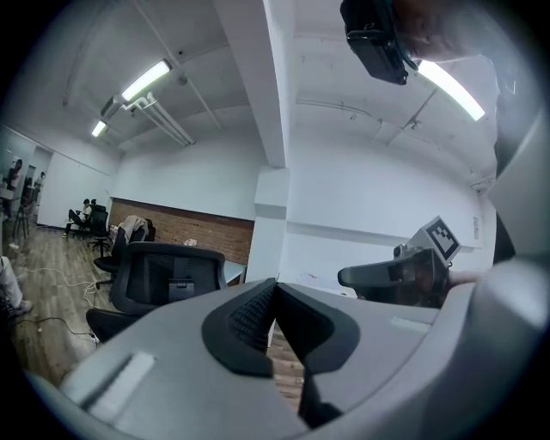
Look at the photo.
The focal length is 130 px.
What depth would a depth sensor at the camera report for the point at (211,106)?
(A) 2.5 ft (B) 1.1 ft (C) 5.4 ft
C
Distance from camera: which is greater, the point at (227,148) or the point at (339,170)?
(A) the point at (227,148) (B) the point at (339,170)
A
Find the distance between the point at (375,236) and the point at (174,254).
(A) 7.1 ft (B) 15.3 ft
A
